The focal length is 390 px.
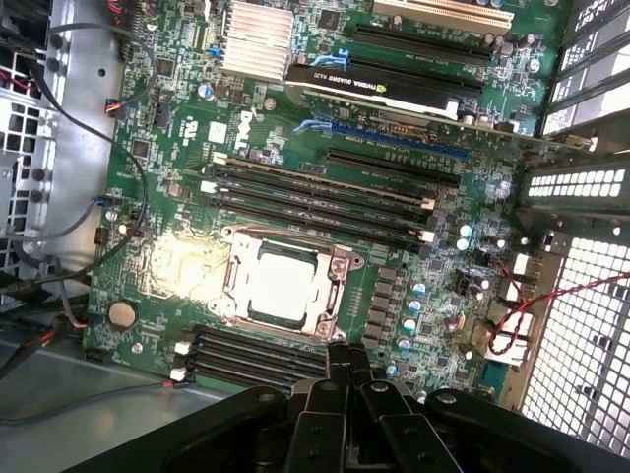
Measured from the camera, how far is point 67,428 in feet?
0.73

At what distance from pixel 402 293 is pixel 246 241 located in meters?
0.12

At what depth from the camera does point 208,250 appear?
0.28 metres

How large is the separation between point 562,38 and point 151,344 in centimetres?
35.4

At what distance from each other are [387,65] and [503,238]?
0.14 metres

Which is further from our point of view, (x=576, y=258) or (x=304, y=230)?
(x=304, y=230)

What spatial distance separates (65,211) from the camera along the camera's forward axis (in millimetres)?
303

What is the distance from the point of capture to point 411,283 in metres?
0.27

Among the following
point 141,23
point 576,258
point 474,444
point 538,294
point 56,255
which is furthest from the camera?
point 56,255

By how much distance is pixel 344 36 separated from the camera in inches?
10.08

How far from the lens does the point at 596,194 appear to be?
0.18 m

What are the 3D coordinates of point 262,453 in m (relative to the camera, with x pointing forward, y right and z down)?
(0.097, -0.013, 0.054)

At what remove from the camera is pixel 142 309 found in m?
0.29

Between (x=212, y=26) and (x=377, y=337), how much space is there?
24.4cm

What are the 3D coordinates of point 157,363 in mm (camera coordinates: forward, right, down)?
(294, -119, 93)

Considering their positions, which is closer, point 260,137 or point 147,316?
point 260,137

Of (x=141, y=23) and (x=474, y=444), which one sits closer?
(x=474, y=444)

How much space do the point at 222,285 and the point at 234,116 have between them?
0.12m

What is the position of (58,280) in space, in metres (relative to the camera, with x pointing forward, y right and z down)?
(0.253, -0.169, 0.026)

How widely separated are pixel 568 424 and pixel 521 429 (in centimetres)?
26.0

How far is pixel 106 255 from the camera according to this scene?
0.832ft

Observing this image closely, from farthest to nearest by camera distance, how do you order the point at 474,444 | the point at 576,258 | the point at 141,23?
the point at 141,23
the point at 576,258
the point at 474,444

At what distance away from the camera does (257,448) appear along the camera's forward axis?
97 millimetres
